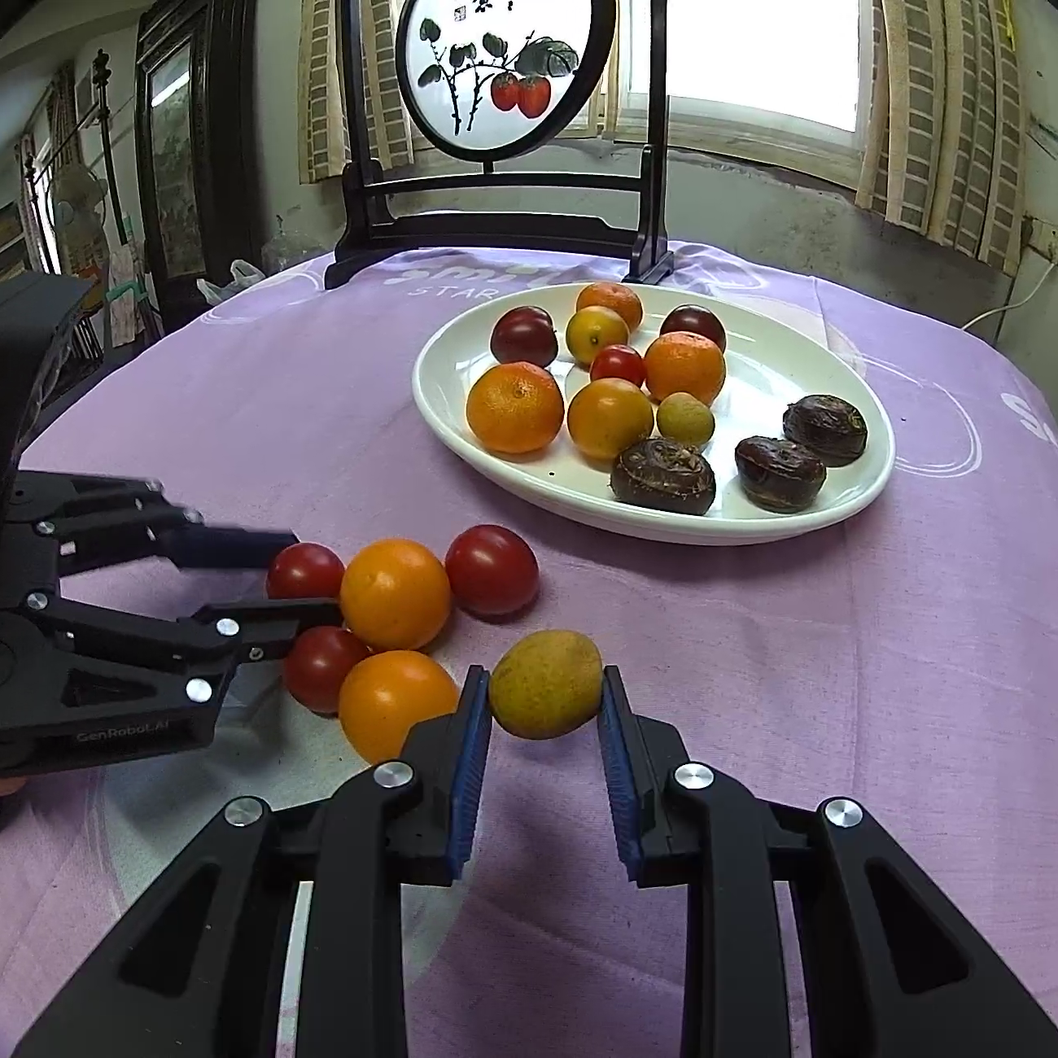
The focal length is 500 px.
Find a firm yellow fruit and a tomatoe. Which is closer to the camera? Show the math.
Firm yellow fruit: at (544, 688), depth ~ 10.6 cm
Tomatoe: at (490, 563), depth ~ 16.2 cm
Comparison: 10.6 < 16.2
Closer: firm yellow fruit
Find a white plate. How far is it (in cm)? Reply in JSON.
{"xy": [775, 365], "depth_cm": 28.5}
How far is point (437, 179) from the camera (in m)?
0.41
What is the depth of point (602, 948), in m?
0.10
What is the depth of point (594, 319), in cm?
26.5
